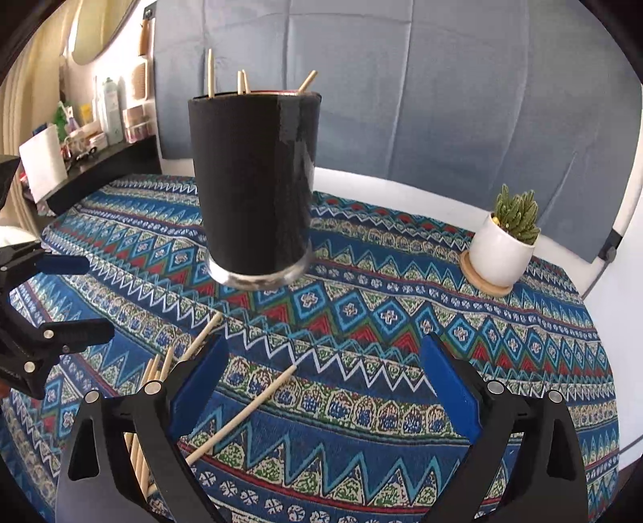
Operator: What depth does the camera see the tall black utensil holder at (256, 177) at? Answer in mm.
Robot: 158 mm
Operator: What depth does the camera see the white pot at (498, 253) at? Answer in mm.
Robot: 215 mm
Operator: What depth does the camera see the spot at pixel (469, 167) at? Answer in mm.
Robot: 354 mm
